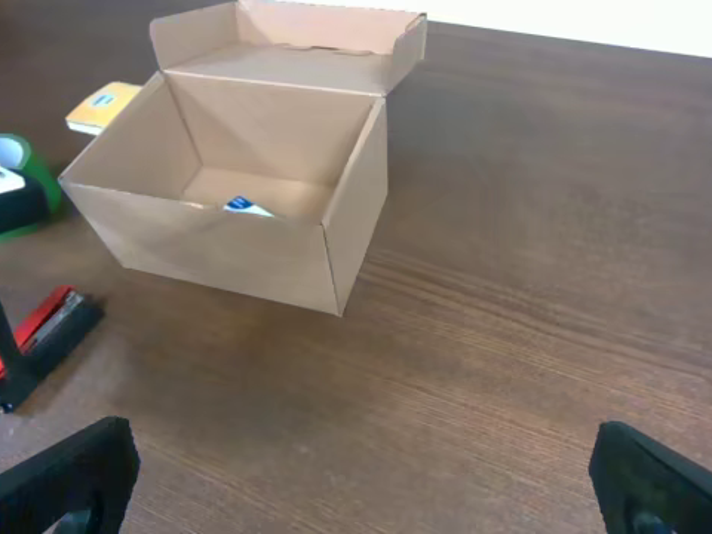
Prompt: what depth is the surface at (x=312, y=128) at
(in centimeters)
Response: 39.8 cm.

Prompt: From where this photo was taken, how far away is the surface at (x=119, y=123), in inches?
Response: 14.3 in.

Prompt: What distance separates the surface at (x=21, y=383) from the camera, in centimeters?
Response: 33.2 cm.

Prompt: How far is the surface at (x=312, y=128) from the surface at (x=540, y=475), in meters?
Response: 0.302 m.

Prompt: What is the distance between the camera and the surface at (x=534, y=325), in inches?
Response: 13.5 in.

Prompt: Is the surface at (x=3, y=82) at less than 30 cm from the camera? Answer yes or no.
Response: No.

